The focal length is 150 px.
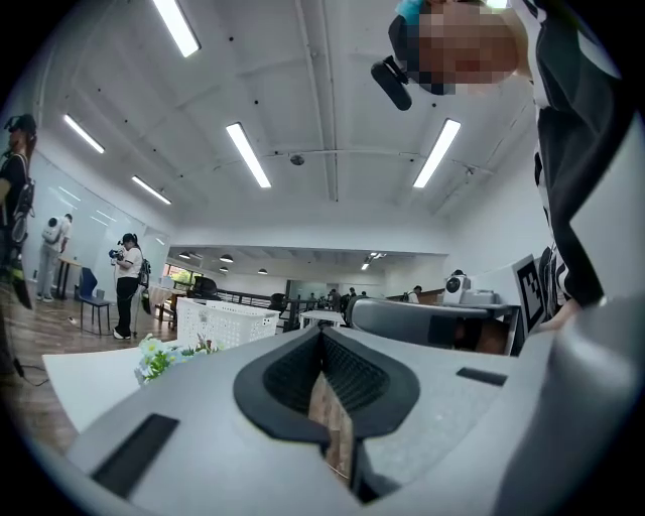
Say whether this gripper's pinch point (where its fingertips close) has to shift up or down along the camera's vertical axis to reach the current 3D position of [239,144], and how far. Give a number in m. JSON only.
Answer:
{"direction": "up", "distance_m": 1.535}

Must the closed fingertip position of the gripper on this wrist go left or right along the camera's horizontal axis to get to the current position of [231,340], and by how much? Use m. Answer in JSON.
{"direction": "left", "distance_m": 0.280}

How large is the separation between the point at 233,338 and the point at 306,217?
342.9cm

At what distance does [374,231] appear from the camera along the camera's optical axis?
3.33m

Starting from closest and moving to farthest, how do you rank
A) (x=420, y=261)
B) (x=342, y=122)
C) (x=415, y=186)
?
(x=342, y=122), (x=415, y=186), (x=420, y=261)

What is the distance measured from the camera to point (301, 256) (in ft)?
18.50

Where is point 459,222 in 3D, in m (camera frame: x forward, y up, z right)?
(2.739, 0.754, 3.187)

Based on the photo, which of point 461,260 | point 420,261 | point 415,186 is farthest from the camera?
point 420,261

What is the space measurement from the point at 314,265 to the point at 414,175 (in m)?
4.14

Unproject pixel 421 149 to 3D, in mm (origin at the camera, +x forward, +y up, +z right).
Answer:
(2029, 1828, 1756)

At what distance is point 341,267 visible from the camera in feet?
17.93

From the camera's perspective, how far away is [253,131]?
7.099ft

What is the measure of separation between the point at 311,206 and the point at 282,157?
1328 millimetres

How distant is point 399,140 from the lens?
2.00 meters

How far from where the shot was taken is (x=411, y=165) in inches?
94.05

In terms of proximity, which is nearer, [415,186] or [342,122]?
[342,122]

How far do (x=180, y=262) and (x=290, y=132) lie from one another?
671.7 cm

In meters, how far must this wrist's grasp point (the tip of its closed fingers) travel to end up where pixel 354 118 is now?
2.75

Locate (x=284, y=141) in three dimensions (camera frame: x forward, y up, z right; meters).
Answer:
(2.388, 2.097, -0.658)

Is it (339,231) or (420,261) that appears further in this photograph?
(420,261)

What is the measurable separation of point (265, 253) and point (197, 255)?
309.9 centimetres

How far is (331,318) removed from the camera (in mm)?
2837

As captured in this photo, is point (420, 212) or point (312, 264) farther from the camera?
point (312, 264)

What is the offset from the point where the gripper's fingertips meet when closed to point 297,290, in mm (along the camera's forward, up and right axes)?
(5340, -1263, -836)

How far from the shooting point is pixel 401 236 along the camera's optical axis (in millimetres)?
3222

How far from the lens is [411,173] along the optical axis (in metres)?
2.56

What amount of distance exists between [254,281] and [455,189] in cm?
661.1
